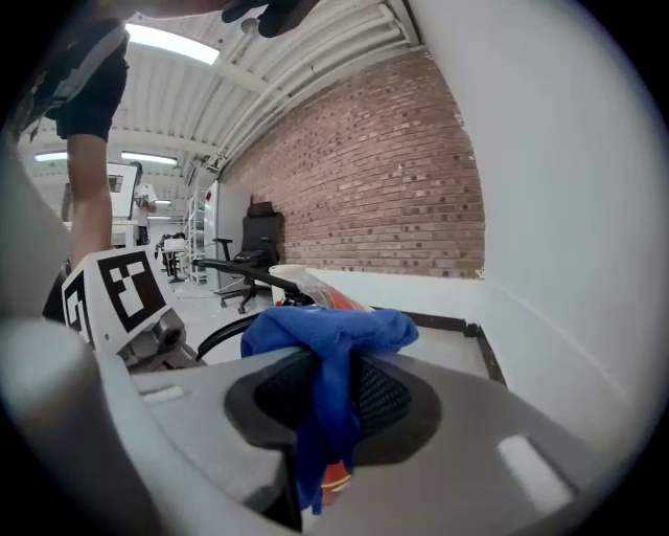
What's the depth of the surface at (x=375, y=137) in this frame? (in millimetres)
1090 millimetres
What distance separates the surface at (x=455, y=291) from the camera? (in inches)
35.1 inches
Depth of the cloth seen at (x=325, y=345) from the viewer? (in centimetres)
8.9 centimetres
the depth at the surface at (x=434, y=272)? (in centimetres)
98.6 centimetres
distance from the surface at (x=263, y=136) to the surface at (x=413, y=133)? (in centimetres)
236.0 centimetres
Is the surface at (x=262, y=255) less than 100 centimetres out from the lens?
no
